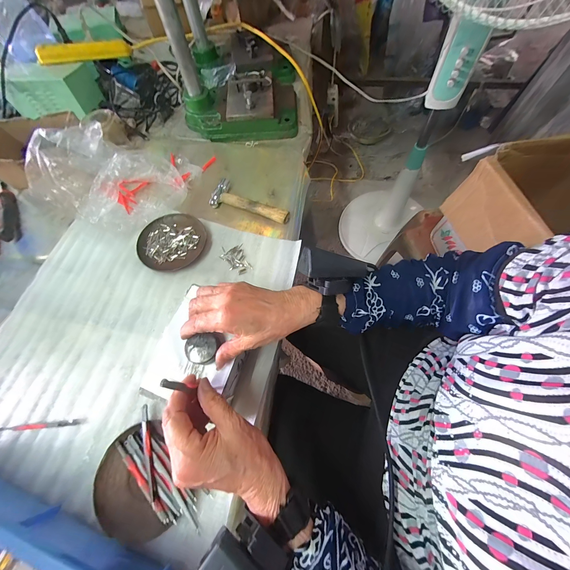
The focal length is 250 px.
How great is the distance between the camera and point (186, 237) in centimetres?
43.4

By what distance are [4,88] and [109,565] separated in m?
0.841

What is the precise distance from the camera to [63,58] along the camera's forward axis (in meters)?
0.530

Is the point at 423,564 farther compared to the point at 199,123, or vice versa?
the point at 199,123

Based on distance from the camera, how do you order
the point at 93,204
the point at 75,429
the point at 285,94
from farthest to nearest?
the point at 285,94
the point at 93,204
the point at 75,429

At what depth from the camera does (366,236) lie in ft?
3.279

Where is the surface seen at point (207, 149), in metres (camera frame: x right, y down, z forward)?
(-0.166, -0.292, 0.533)

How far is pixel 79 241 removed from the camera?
0.440m

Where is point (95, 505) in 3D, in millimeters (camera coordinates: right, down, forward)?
(-216, 251, 283)

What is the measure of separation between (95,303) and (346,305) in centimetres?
39.5

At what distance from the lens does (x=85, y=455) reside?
12.27 inches

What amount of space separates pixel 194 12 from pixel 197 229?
526mm

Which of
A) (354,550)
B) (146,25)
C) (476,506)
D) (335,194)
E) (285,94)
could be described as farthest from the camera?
(335,194)

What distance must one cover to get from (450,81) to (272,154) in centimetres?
39.1

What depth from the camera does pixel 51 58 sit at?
0.522m

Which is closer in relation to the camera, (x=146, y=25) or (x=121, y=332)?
(x=121, y=332)

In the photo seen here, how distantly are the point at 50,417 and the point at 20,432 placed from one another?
0.127 feet

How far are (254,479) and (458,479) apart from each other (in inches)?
6.58

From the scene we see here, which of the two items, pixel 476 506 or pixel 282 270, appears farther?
pixel 282 270

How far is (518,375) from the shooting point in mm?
192

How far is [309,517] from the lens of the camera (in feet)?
0.721

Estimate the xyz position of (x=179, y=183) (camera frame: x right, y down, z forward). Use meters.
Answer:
(-0.202, -0.196, 0.478)

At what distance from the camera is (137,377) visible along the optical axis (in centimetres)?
35.5
